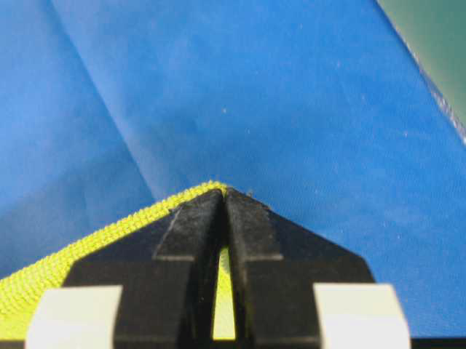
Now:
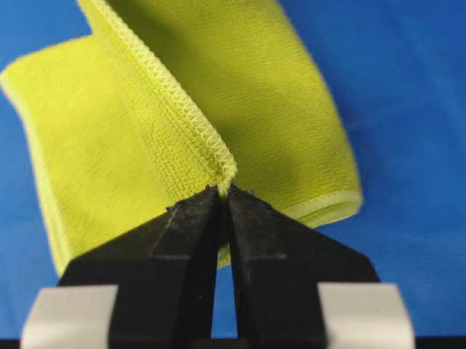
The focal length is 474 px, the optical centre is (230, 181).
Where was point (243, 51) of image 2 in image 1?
out of view
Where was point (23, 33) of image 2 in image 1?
out of view
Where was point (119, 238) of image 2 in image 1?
on the gripper
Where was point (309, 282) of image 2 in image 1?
on the gripper
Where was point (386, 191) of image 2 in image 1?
out of view
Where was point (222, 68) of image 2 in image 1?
out of view
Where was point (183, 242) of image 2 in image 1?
on the gripper
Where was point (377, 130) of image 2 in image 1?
out of view
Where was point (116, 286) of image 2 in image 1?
on the gripper
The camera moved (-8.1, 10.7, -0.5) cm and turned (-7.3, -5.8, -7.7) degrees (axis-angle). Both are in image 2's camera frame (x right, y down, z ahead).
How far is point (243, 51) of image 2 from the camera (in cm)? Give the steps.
Same point in image 1: out of view, so can't triangulate
Estimated depth ≈ 21.9 cm
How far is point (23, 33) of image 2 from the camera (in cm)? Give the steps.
Same point in image 1: out of view, so can't triangulate
Estimated depth ≈ 26.9 cm
